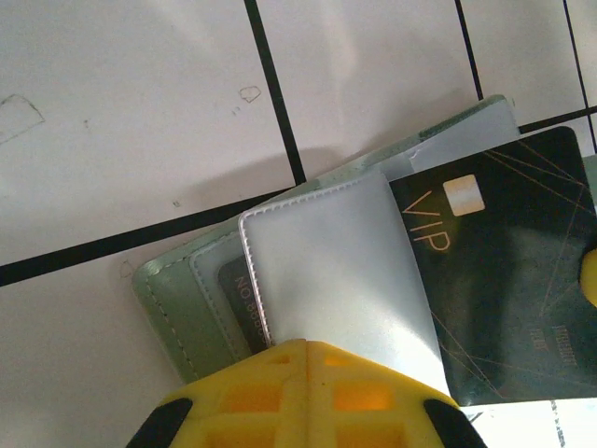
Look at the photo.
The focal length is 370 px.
### Let me check the distance from point 470,182 to the black VIP credit card seen at 494,271.
Options: 2.7 cm | 4.9 cm
2.7 cm

### Can you tell how far the black VIP credit card seen at 494,271 is from the camera?
Options: 5.8 cm | 10.3 cm | 3.2 cm | 1.8 cm
10.3 cm

### Quick one: depth of point 463,276?
Options: 10.7 cm | 7.2 cm
10.7 cm

### Camera-to-card holder seen at 173,299 range?
Options: 8.7 cm | 17.6 cm | 35.9 cm | 4.2 cm
8.7 cm

### the depth at point 246,380?
Options: 7.2 cm | 4.4 cm
7.2 cm

### Which sits further from the lens, point 470,182 or point 413,86?
Options: point 413,86 | point 470,182
point 413,86

### Tell me the distance from the viewpoint to point 123,29.
Options: 8.7 cm | 4.2 cm
8.7 cm

